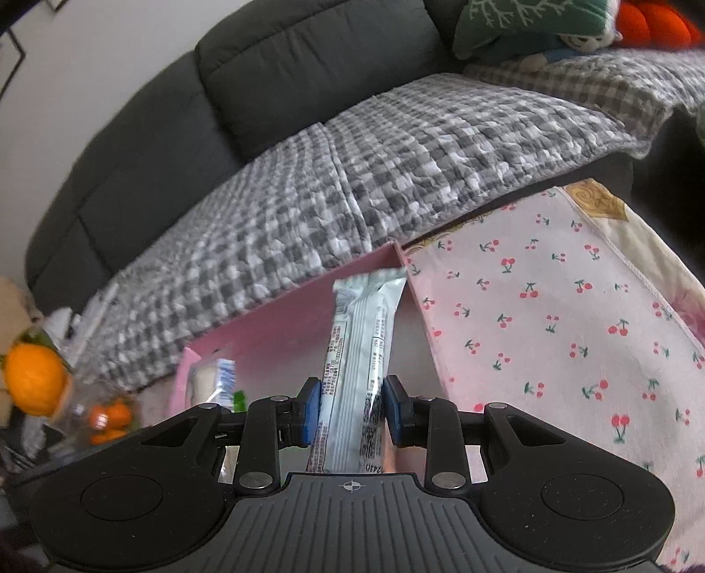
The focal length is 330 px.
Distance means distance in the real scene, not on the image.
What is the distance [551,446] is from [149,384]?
48.4 centimetres

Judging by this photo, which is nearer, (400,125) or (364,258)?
(364,258)

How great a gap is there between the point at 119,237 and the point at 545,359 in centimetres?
102.6

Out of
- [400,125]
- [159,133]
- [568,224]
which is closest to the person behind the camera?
[568,224]

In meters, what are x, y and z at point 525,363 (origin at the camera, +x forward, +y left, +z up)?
(0.190, -0.112, -0.038)

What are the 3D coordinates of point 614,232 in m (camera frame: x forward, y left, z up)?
(0.207, -0.219, 0.061)

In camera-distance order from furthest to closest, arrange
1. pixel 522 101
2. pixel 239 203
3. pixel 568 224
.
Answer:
pixel 239 203 → pixel 522 101 → pixel 568 224

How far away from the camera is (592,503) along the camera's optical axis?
4.0cm

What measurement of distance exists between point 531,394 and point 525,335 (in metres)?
0.04

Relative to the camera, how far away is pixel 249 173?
2.043ft

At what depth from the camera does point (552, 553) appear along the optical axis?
3.3 centimetres

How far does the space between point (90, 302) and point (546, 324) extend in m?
1.18

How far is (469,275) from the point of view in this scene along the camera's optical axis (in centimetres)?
26.0

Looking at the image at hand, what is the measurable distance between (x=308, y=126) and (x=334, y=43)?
8.16 inches

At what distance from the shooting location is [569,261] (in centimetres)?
21.5

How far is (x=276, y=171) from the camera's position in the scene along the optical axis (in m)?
0.53

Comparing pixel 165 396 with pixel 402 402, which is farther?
pixel 165 396

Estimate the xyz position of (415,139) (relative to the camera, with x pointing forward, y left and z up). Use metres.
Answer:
(0.330, -0.069, 0.183)

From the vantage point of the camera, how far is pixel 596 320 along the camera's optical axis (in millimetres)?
177

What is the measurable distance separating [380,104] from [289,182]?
0.30m

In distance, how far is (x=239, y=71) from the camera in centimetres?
60.0

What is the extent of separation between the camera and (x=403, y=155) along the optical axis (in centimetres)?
31.8

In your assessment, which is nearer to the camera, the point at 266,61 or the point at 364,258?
the point at 364,258
